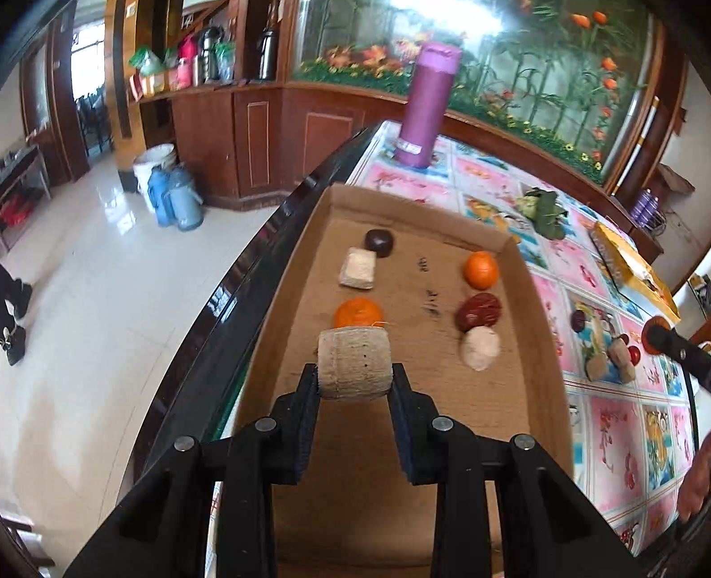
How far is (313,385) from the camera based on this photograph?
10.5cm

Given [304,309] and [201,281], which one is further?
[201,281]

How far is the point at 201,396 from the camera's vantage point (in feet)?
0.489

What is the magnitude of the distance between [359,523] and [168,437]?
0.416 feet

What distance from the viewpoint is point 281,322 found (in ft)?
0.564

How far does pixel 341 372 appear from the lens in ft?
0.374

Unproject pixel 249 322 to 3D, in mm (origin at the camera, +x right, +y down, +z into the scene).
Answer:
(-78, 24, 192)

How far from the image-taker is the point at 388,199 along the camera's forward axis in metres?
0.262

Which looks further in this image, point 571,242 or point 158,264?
point 158,264

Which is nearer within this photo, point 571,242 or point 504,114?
point 571,242

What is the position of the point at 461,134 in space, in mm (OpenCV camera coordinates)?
(484, -708, 1051)

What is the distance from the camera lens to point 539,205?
0.346 m

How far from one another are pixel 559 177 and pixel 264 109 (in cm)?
149.6

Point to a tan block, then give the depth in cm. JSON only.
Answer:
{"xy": [354, 363], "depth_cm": 11.6}

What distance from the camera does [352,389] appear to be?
112 mm

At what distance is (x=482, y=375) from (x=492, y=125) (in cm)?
130.1

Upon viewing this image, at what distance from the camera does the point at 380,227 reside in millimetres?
279

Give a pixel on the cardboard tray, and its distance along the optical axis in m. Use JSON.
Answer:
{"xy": [525, 284], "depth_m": 0.227}

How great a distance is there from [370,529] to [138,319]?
4.182ft
